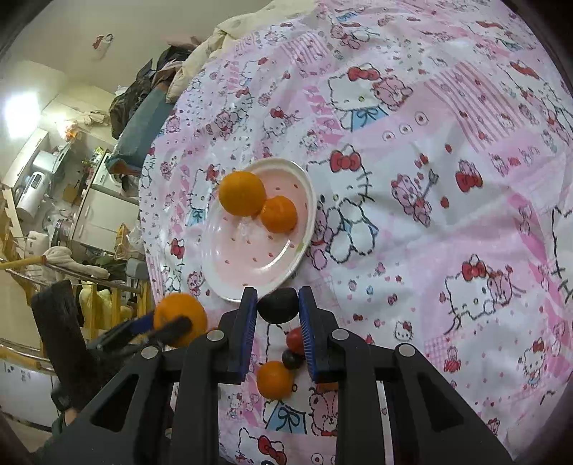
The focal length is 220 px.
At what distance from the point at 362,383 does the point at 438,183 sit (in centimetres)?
18.9

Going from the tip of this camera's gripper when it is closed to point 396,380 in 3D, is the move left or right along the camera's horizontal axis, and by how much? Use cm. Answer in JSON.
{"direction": "right", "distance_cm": 3.8}

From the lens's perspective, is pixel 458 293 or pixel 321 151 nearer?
pixel 458 293

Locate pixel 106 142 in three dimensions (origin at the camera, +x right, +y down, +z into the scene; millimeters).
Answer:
(-2260, -1264, 2064)

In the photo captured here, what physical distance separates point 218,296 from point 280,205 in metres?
0.16

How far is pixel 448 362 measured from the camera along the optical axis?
0.362 feet

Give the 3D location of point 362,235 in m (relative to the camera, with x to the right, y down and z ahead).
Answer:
(0.079, -0.003, 0.197)

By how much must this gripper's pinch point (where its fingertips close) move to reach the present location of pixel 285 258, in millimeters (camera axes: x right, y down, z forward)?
(8, -13, 127)

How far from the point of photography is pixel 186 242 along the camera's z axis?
37.8cm

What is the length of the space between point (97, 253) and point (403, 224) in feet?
8.62

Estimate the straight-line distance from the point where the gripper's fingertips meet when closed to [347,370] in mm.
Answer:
76

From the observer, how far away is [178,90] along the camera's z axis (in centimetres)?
64.6

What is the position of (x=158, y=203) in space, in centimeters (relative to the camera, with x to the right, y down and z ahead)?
(-30.4, -8.9, 50.3)

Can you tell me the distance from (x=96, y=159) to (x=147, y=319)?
313.2cm

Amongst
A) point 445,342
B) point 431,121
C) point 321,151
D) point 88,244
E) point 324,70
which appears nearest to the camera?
point 445,342

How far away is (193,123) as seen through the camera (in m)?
0.51

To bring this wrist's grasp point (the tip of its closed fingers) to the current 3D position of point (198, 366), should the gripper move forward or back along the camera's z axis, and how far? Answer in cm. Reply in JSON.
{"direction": "back", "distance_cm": 7.0}

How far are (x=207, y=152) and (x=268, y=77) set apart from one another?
21.0 centimetres

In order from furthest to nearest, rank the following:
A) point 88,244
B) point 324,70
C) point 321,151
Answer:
point 88,244 > point 324,70 > point 321,151

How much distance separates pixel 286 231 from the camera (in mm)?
258

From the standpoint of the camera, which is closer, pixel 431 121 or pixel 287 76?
pixel 431 121

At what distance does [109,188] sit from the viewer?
205.9cm

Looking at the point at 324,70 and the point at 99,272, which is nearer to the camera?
the point at 324,70

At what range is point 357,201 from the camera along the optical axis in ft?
0.69

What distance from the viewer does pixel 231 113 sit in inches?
16.05

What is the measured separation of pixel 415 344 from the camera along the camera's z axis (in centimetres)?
13.6

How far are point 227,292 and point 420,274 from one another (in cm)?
22.1
